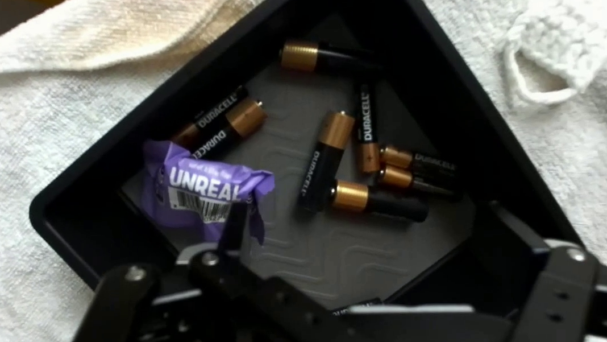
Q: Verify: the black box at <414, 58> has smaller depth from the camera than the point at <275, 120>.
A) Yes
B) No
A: A
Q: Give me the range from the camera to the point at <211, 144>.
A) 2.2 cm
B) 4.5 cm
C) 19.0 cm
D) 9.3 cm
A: C
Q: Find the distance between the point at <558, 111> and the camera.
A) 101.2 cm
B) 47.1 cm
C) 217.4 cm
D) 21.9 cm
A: D
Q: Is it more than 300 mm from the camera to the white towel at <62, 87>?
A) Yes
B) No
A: B
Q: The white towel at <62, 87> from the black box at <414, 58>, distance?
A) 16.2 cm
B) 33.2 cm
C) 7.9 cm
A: A
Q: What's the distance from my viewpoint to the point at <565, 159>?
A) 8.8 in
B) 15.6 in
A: A
